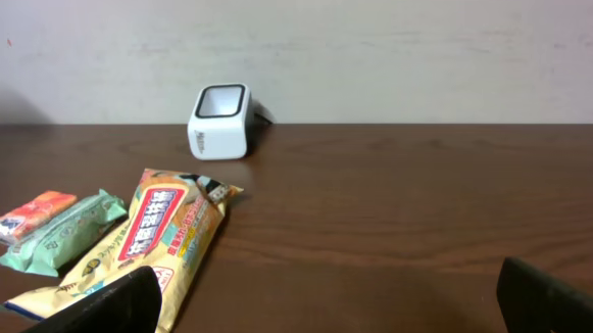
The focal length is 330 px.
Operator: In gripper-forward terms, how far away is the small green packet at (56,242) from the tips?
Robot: 0.190 meters
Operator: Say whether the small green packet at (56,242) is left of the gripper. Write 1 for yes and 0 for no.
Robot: 1
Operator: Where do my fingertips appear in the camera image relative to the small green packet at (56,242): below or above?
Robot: below
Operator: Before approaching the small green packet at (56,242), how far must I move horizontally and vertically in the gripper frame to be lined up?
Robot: 0.261 meters left, 0.124 meters down
